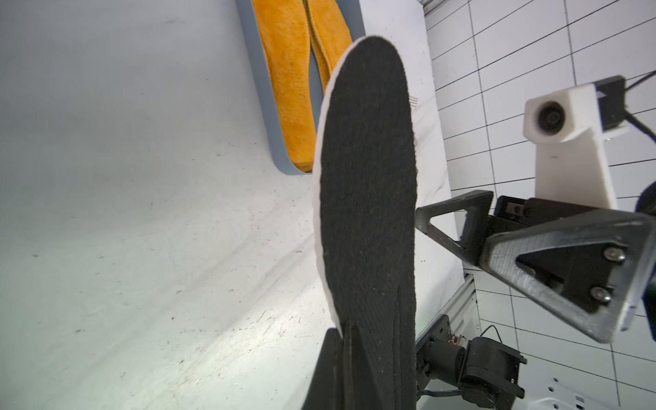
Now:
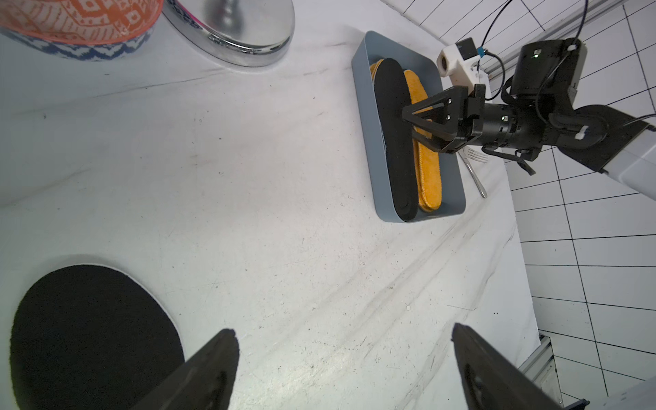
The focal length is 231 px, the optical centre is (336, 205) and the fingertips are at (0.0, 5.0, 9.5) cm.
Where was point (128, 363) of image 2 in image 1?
out of view
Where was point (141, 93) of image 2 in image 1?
out of view
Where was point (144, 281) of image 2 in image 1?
out of view
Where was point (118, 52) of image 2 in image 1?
out of view
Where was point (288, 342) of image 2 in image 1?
[138, 339]
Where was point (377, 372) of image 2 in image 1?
[282, 346]
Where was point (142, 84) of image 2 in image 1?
out of view
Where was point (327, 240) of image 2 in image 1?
[196, 202]
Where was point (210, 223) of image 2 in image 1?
out of view
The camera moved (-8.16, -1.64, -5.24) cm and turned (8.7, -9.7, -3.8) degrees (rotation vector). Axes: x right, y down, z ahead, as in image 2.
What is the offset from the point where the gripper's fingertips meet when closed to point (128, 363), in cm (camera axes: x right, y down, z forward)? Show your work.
In image 1: out of view, so can't triangulate
Depth ≈ 16.7 cm
Right of the camera ≈ -15.2 cm
Down from the camera ≈ 10.7 cm
Offset = (right, down, depth) - fingertips = (-15.2, 10.7, 16.7) - (0.0, 5.0, 9.5) = (-15.2, 5.7, 7.2) cm
Would closing now pinch that exact spot? no
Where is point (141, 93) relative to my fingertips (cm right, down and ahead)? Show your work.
In image 1: out of view, so can't triangulate
Depth ≈ 20.0 cm
Right of the camera ≈ -17.0 cm
Down from the camera ≈ -9.2 cm
Offset = (right, down, depth) - fingertips = (-17.0, -9.2, 20.0) - (0.0, 5.0, 9.5) = (-17.0, -14.2, 10.5) cm
Would closing now pinch that exact spot? no
